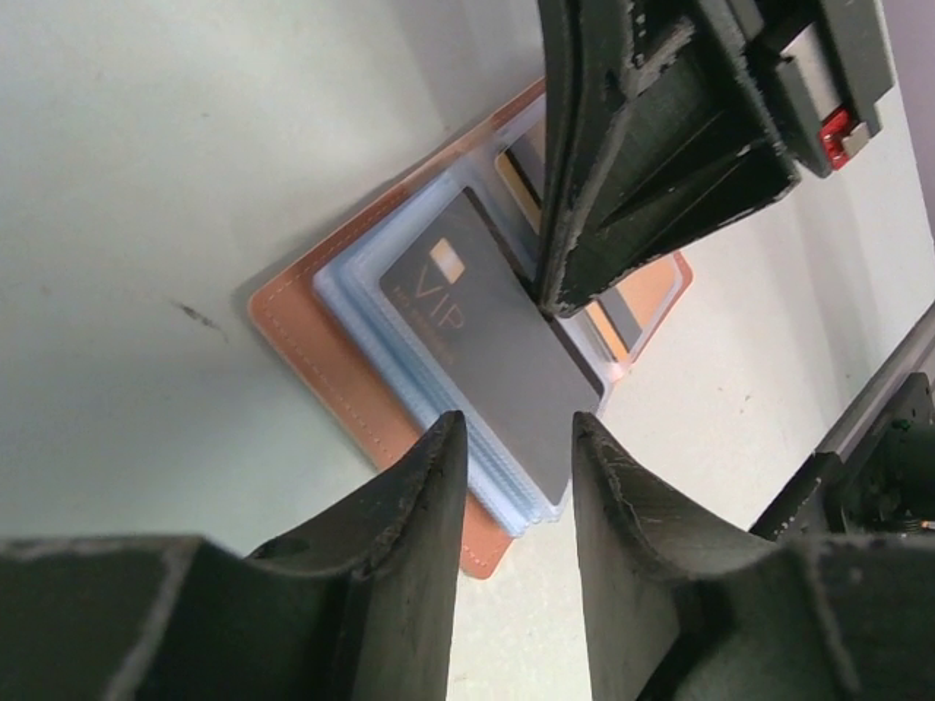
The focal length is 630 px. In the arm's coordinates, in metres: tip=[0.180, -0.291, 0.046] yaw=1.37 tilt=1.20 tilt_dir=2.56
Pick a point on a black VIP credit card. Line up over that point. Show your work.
Black VIP credit card: at (450, 285)
Where the gripper would land: (422, 432)
Offset right in the picture ≈ -0.002 m
Offset up in the picture ≈ 0.039 m
Picture right, in the arm's axes = (cos(yaw), sin(yaw)) = (cos(1.37), sin(1.37)) = (0.199, 0.980)
Picture up, in the arm's axes = (-sin(yaw), cos(yaw)) = (-0.980, 0.199)
Move = offset right * picture right + offset up * picture up = -0.002 * (0.199, 0.980) + 0.039 * (-0.980, 0.199) = (-0.039, 0.006) m
Target = tip + move = (0.180, -0.291) + (-0.039, 0.006) = (0.141, -0.285) m
Distance to move = sqrt((-0.039)^2 + 0.006^2) = 0.039 m
Lined up to begin with (within 0.02 m)? 0.039 >= 0.02, so no
